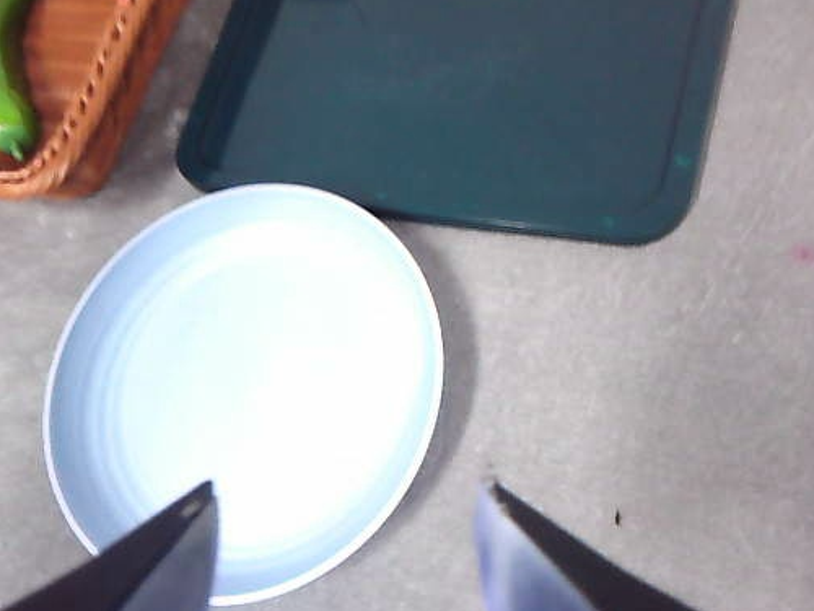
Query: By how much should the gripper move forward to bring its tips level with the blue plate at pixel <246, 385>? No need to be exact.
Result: ~0.23 meters
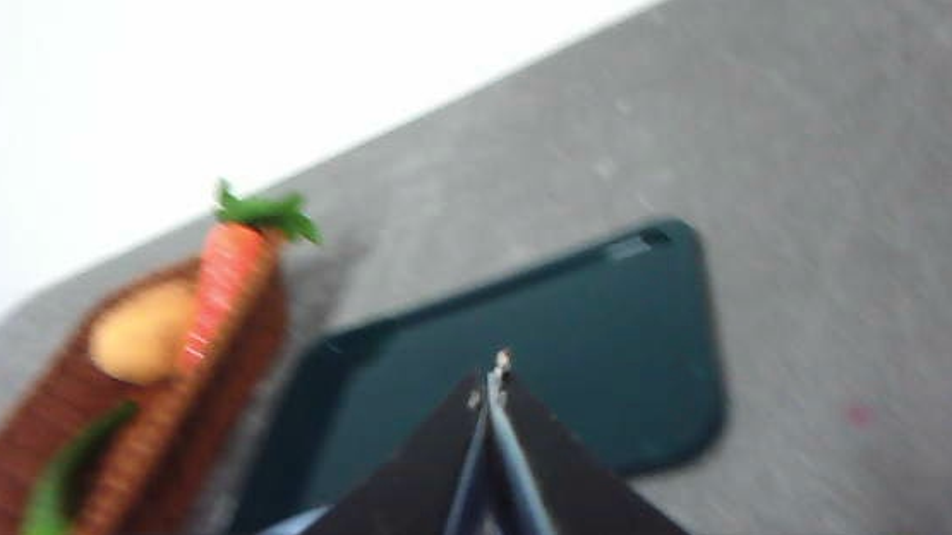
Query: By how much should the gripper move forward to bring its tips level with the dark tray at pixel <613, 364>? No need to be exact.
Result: ~0.21 meters
